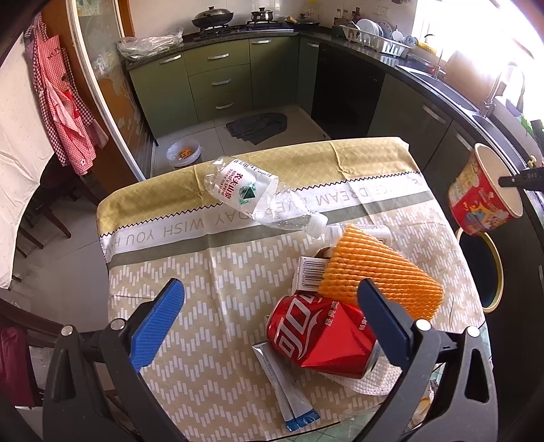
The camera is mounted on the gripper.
<question>Can you estimate how far the red can @ (x=320, y=333) is from the spot at (x=421, y=145) (m)? Number only.</question>
<answer>0.901</answer>
<question>How far from the camera would you say the cloth-covered worktop @ (x=237, y=271) is (m)? Number only.</question>
<answer>0.259</answer>
<question>Length of the straight line joining the spot at (x=269, y=180) and the cloth-covered worktop @ (x=237, y=271) (m)? Number only.</question>
<answer>0.124</answer>
<question>Estimate the distance that separates the spot at (x=242, y=253) and the spot at (x=352, y=177). Answer in m. Number only.</question>
<answer>0.226</answer>
<question>How far from the camera would you say the red can @ (x=320, y=333) is (m)? Number only.</question>
<answer>0.169</answer>
<question>Order the spot at (x=242, y=253) and the spot at (x=274, y=46) by distance to the camera: which is closest?</question>
<answer>spot at (x=242, y=253)</answer>
<question>Of the spot at (x=269, y=180) and the spot at (x=357, y=200), which lies nearer to the camera?</question>
<answer>spot at (x=269, y=180)</answer>
